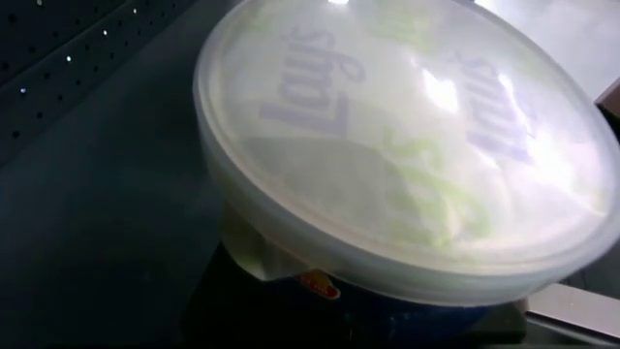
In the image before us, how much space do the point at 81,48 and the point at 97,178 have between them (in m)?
0.14

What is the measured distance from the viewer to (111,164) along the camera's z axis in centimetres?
26.4

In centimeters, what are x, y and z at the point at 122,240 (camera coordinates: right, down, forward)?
(-13.2, 4.3, 22.9)

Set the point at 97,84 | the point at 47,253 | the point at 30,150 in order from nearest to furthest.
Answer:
the point at 47,253, the point at 30,150, the point at 97,84

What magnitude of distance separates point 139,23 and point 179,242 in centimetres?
27.3

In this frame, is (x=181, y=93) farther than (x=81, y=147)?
Yes

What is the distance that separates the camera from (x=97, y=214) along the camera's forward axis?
237 mm

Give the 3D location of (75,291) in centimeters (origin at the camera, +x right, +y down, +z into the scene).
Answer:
(-14.9, 7.1, 20.7)

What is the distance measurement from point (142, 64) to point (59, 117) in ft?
0.33

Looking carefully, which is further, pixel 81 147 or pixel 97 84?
pixel 97 84

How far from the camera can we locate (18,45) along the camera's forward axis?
0.801ft

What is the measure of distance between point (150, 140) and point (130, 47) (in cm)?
14.5

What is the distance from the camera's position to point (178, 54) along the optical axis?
363mm

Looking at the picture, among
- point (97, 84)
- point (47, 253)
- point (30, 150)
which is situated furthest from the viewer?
point (97, 84)

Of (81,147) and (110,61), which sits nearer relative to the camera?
(81,147)

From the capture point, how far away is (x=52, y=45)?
0.27m

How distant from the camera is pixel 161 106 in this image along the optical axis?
0.31 metres

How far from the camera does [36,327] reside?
0.19m

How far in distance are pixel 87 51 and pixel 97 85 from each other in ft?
0.10

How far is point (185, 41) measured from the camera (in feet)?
1.25

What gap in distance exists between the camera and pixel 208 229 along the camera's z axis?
0.794ft

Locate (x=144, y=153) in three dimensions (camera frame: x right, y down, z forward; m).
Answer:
(-0.138, -0.023, 0.274)
